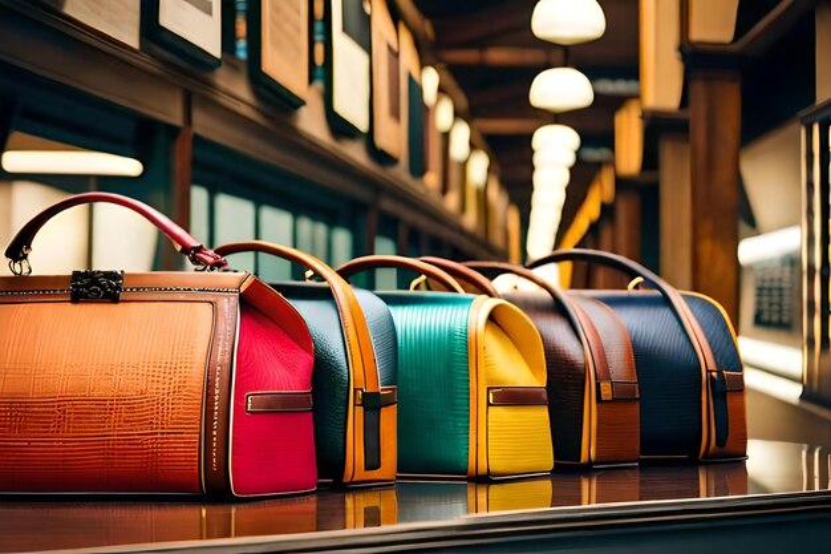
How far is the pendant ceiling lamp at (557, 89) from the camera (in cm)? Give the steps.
Opposite edges: (528, 92), (594, 92)
True span: about 27.4 cm
Span in pixels = 594 - 528 = 66 px
Focal length: about 1160 px
Distance from the camera = focal length * true span / span in pixels = 1160 * 27.4 / 66 = 481.6 cm
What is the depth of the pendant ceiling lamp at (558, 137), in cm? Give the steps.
Opposite edges: (532, 137), (580, 137)
True span: about 25.5 cm
Span in pixels = 580 - 532 = 48 px
Distance from the camera = focal length * true span / span in pixels = 1160 * 25.5 / 48 = 616.2 cm
